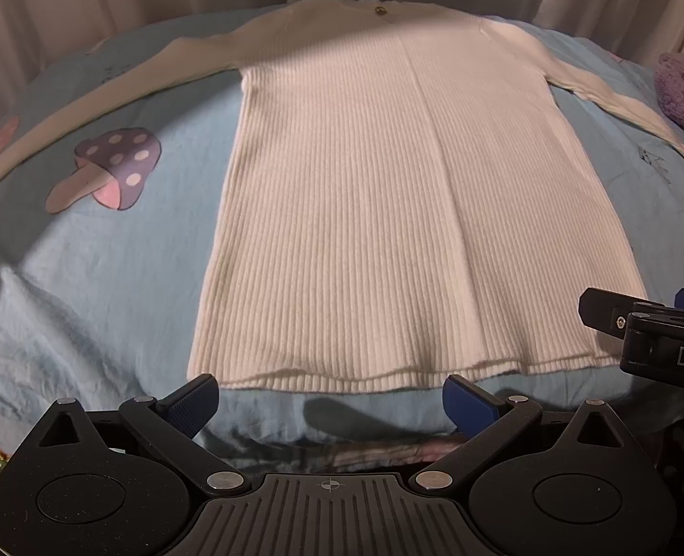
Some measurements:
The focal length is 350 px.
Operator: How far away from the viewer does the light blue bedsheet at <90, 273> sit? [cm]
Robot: 22.5
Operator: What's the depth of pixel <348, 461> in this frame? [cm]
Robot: 16.9
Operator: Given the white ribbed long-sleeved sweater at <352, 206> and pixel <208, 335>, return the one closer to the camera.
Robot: pixel <208, 335>
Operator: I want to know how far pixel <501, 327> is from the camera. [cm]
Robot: 19.5
